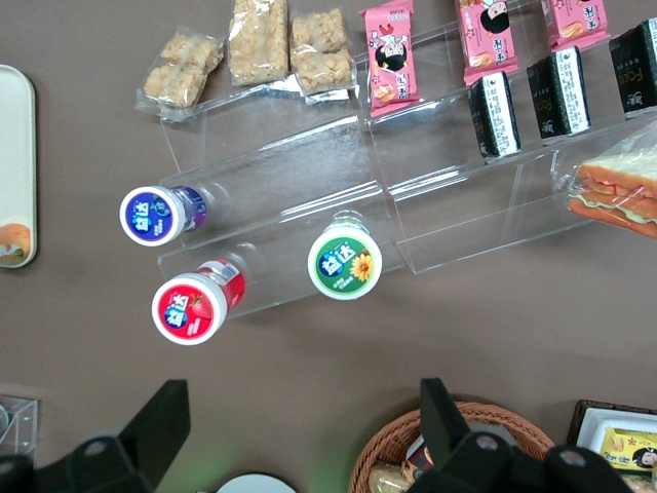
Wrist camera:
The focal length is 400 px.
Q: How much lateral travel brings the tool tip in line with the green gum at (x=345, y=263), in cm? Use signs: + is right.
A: 1.8
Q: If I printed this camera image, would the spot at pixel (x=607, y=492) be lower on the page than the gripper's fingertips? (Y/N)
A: Y.
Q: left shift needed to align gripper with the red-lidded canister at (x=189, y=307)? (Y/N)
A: Y.
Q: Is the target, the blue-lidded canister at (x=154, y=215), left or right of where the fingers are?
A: left
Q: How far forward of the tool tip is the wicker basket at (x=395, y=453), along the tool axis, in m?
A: 0.343
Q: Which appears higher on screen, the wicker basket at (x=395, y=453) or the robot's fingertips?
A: The robot's fingertips.
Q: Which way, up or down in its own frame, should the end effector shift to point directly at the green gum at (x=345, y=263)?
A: up
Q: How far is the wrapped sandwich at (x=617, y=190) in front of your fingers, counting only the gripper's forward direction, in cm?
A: 16.8
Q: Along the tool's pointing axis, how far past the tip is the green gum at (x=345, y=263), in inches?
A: 5.6
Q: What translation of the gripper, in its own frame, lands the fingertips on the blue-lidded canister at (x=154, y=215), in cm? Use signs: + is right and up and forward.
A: -15.4, 5.6, 21.1
